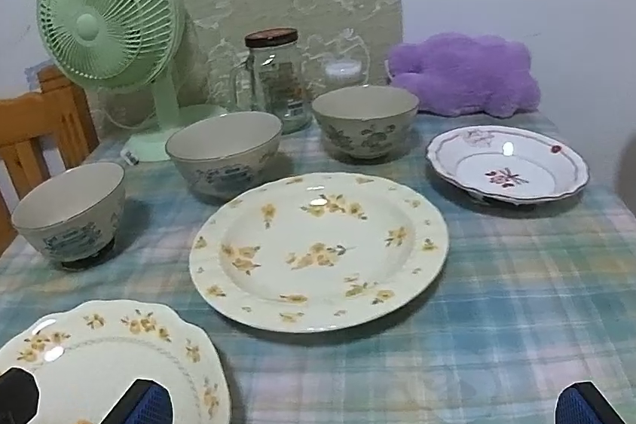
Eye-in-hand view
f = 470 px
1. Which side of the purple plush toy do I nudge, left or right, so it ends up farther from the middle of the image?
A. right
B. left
B.
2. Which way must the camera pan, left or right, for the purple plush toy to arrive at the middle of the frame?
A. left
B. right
B.
